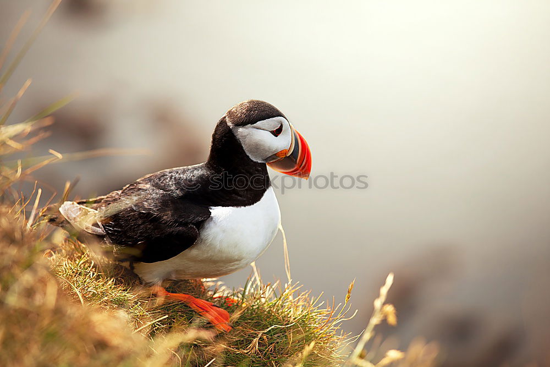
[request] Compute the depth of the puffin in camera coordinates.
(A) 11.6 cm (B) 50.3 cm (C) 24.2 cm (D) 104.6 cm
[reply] B
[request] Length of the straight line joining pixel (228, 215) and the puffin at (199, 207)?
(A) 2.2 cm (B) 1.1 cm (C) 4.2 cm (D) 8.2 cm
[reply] A
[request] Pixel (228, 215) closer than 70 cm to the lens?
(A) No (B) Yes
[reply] B
